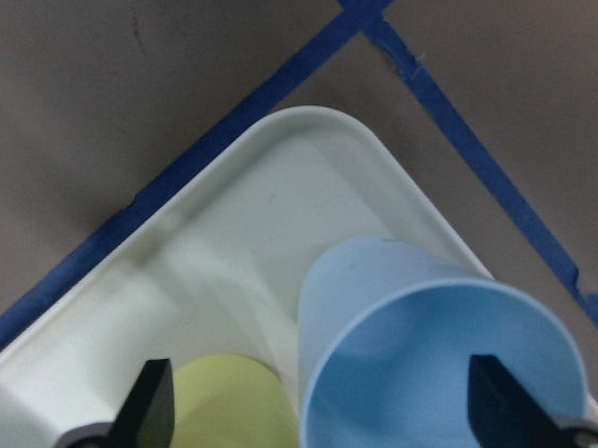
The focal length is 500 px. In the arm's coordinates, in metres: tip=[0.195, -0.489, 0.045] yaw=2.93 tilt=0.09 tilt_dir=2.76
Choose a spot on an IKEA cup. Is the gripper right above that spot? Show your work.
IKEA cup: at (395, 318)
Spot straight below the gripper: (298, 311)
Error right in the image ≈ 0.041 m
Error up in the image ≈ -0.004 m
Image right, in the arm's axes = (cos(yaw), sin(yaw)) = (cos(2.93), sin(2.93)) = (-0.978, 0.210)
Image up, in the arm's axes = (-sin(yaw), cos(yaw)) = (-0.210, -0.978)
Move = error right × image right + error up × image up = 0.041 × (-0.978, 0.210) + (-0.004) × (-0.210, -0.978) = (-0.039, 0.013) m
Goal = tip + move = (0.195, -0.489) + (-0.039, 0.013) = (0.156, -0.476) m
Length of the move = √((-0.039)² + 0.013²) = 0.041 m
Lined up (within 0.02 m)? 0.041 ≥ 0.02, so no
